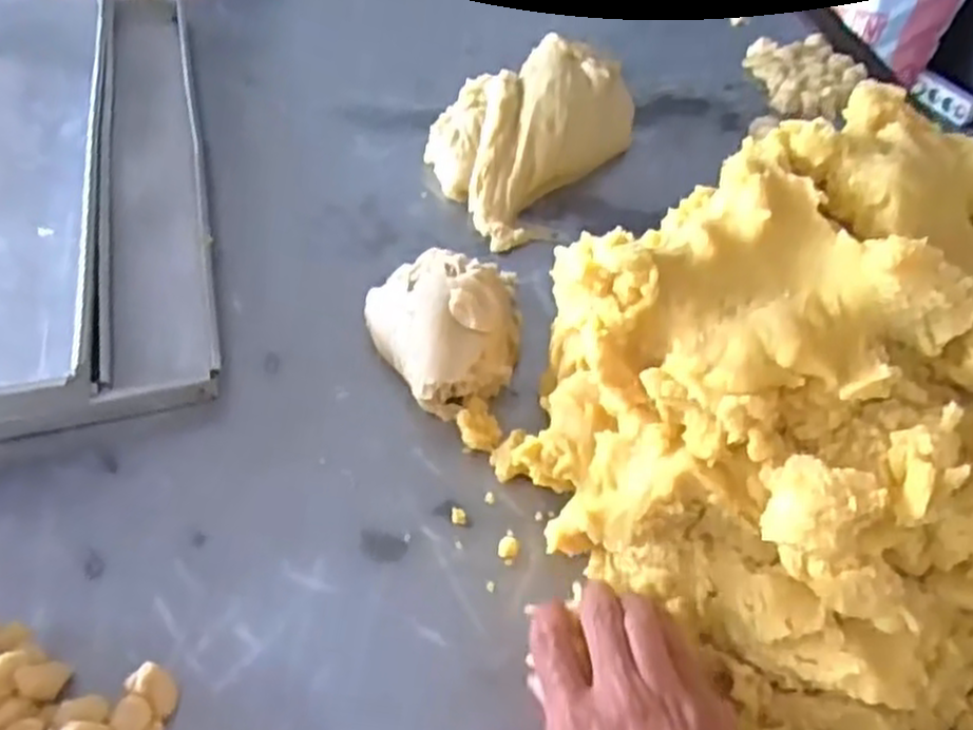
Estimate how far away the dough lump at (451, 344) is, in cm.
54.1
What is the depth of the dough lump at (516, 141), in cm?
66.8
